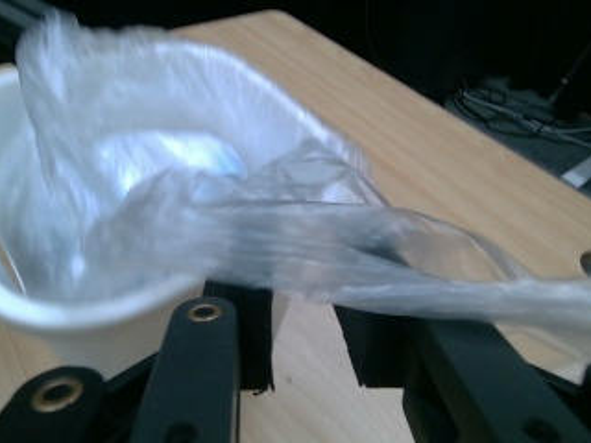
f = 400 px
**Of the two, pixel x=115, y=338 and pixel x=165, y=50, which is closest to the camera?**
pixel x=115, y=338

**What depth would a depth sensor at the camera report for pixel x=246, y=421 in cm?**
22.7 cm

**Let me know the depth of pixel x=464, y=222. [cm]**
37.1 cm

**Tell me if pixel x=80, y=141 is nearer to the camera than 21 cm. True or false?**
true

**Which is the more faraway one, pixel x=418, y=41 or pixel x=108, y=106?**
pixel x=418, y=41

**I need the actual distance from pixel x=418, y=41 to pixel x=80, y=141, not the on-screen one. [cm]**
161.4 cm

